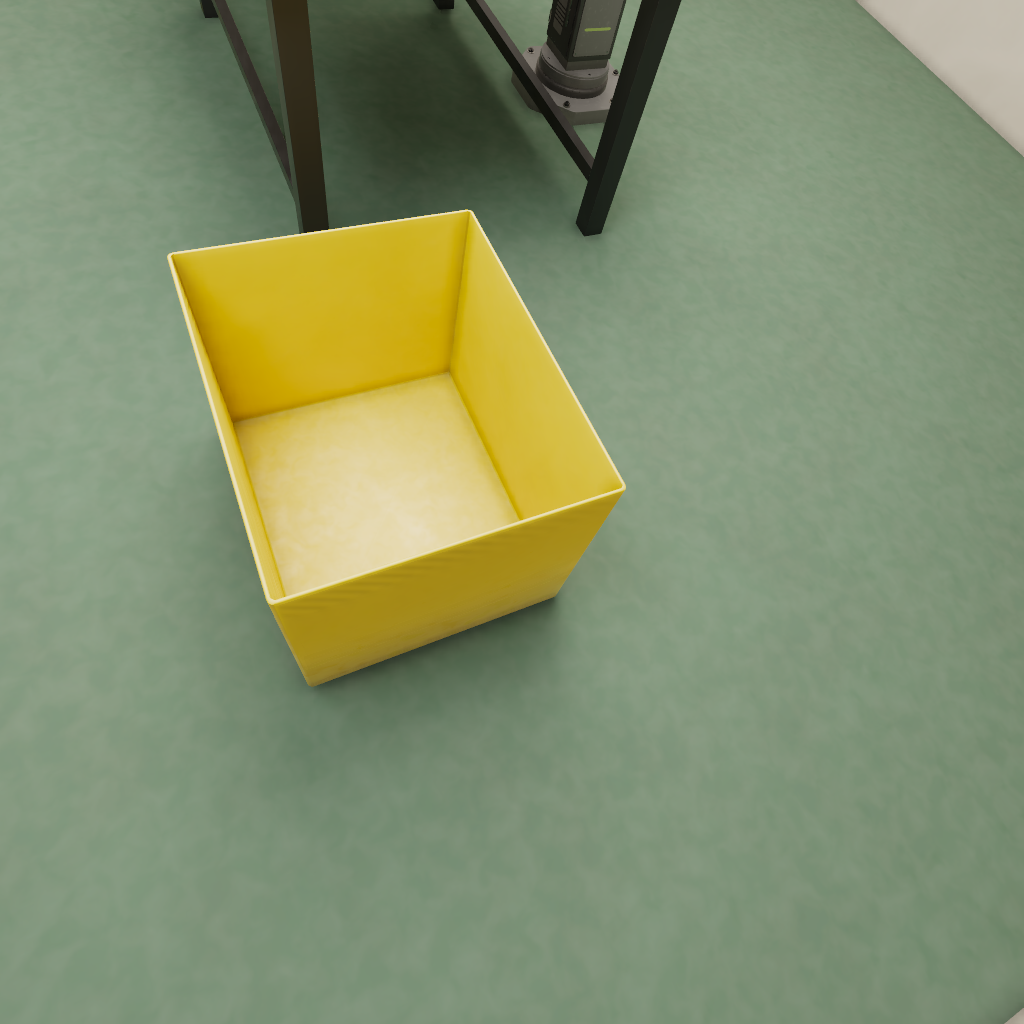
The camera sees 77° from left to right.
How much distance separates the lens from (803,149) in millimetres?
2308

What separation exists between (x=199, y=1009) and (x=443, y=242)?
1.313 metres

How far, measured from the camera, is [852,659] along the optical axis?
1399 millimetres

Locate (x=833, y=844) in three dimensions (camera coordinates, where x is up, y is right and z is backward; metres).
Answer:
(-0.627, 0.606, -1.213)

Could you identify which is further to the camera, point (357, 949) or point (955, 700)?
point (955, 700)

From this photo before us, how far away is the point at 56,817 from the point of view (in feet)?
3.379

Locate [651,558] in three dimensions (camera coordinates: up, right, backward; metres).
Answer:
(-0.103, 0.310, -1.431)

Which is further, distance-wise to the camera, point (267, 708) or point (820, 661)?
point (820, 661)

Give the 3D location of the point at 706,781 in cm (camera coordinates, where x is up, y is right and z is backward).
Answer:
(-51.4, 37.1, -122.7)

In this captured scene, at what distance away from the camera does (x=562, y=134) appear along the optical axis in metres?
1.864

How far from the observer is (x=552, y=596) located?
1336 mm

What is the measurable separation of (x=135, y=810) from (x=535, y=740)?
0.681 meters

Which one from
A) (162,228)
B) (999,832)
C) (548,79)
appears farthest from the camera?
(548,79)

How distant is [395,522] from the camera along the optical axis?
4.463ft

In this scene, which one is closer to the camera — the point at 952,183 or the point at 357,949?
the point at 357,949

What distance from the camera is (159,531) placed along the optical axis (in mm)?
1272

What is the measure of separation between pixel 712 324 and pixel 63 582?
166.4cm

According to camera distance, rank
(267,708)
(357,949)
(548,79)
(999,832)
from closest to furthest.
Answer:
(357,949), (267,708), (999,832), (548,79)

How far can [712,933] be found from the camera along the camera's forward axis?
111.0 cm

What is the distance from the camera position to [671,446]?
1586 mm

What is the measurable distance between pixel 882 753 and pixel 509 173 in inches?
72.04

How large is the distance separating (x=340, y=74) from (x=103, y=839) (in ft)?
7.153

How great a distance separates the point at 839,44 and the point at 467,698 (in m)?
3.155
